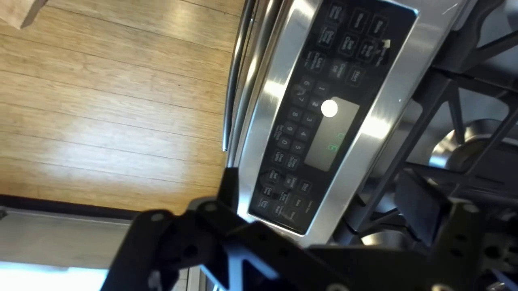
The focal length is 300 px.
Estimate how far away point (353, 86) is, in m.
0.31
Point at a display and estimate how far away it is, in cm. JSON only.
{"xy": [335, 124], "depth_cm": 33.3}
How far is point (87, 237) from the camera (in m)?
1.46
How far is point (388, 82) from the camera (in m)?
0.30
